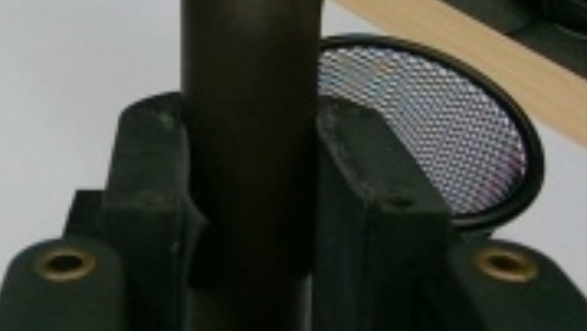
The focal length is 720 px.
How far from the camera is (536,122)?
41.0 cm

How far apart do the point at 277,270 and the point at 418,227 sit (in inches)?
0.94

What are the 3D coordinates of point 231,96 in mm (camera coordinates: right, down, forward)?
(-8, -8, 84)

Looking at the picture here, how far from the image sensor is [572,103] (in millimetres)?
468

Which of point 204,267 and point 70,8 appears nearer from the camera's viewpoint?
point 204,267

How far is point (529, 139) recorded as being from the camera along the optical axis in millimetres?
240

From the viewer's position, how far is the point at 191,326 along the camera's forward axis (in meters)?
0.092

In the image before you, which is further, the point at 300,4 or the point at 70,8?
the point at 70,8

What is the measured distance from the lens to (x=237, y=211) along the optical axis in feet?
0.292

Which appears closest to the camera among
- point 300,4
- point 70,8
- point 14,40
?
point 300,4

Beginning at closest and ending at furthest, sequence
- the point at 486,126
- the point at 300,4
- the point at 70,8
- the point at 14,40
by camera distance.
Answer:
the point at 300,4 → the point at 486,126 → the point at 14,40 → the point at 70,8

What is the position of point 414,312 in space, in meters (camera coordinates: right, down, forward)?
(0.012, 0.015, 0.076)

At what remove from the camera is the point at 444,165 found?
0.273 metres

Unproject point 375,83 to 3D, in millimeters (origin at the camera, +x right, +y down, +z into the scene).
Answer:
(29, -31, 270)

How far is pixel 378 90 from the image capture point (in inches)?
10.69

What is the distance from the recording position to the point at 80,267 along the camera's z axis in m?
0.068

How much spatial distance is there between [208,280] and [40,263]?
28 millimetres

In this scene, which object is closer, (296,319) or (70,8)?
(296,319)

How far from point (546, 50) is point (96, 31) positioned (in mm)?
1486

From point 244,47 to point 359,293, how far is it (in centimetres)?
3.0

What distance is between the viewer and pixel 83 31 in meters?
0.388
